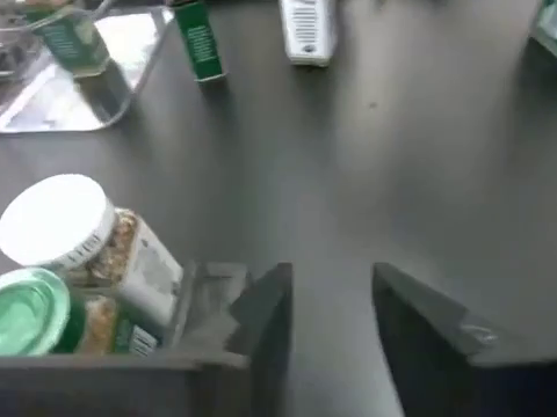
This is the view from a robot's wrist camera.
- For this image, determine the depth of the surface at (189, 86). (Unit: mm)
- About 387 mm
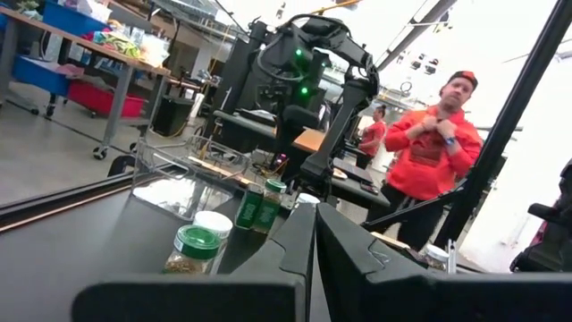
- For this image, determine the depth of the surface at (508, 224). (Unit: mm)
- About 3635 mm
